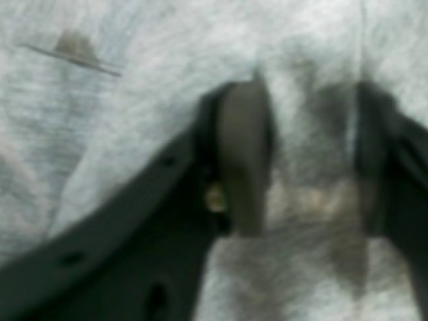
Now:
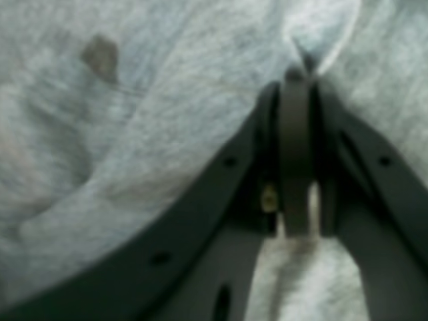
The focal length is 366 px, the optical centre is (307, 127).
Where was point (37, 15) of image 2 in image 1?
out of view
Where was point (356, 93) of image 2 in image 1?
[386, 64]
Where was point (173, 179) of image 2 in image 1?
hidden
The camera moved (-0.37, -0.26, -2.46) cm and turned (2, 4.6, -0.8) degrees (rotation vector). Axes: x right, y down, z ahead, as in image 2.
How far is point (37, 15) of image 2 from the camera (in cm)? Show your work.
Same point in image 1: out of view, so can't triangulate
Depth by eye ≈ 15.7 cm
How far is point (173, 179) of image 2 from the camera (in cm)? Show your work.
Same point in image 1: hidden, so can't triangulate
Depth by eye ≈ 12.4 cm
